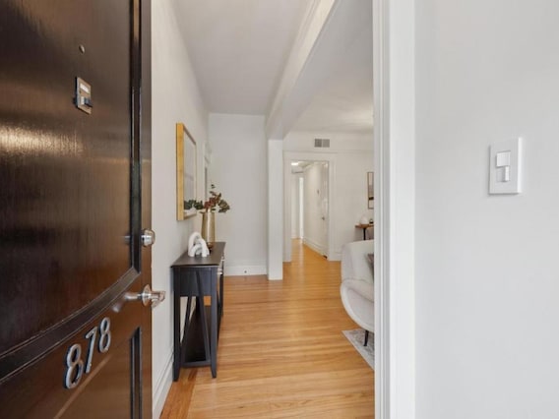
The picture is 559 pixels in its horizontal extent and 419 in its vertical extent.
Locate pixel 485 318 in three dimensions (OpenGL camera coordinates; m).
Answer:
(0.47, -0.25, -0.62)

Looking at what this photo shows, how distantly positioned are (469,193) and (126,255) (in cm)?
93

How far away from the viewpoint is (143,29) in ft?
2.98

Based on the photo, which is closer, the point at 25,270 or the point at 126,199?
the point at 25,270

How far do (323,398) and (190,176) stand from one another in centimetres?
201

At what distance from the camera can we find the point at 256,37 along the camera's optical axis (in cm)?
230

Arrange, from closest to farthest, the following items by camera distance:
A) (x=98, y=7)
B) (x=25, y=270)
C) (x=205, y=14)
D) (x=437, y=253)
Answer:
(x=25, y=270) → (x=98, y=7) → (x=437, y=253) → (x=205, y=14)

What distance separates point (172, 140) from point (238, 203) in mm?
2620

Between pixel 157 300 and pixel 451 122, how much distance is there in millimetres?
1037

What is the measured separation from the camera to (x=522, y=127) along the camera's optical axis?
1.77 feet

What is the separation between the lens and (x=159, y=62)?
65.7 inches

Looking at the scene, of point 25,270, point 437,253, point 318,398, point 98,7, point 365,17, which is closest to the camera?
point 25,270

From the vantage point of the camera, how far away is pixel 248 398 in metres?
1.67

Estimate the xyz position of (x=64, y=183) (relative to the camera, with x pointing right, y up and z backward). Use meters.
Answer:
(-0.40, 0.05, -0.51)

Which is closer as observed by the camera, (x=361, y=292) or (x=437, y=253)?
(x=437, y=253)

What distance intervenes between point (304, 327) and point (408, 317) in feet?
6.50

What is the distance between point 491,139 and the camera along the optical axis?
0.60 m

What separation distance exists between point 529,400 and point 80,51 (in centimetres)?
114

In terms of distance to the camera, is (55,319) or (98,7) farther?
(98,7)

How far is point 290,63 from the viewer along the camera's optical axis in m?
2.46

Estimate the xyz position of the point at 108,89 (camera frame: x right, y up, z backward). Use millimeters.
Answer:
(-417, 292, -670)

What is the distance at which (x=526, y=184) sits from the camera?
531 mm

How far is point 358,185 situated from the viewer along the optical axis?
5.72 m
